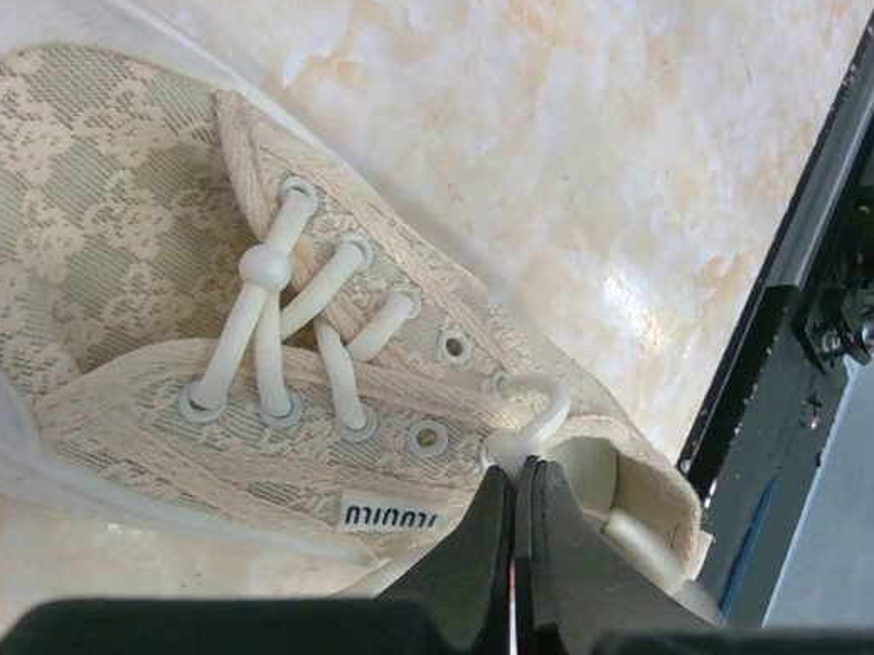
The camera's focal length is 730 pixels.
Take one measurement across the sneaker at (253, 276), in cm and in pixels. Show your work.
Physical size ~ 9.0 cm
Edge pixels: (209, 533), (282, 111)
Size in pixels = sqrt((282 - 209)**2 + (533 - 111)**2) = 428 px
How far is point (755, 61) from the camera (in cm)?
38.4
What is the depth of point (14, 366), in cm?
12.1
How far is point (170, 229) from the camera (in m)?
0.149
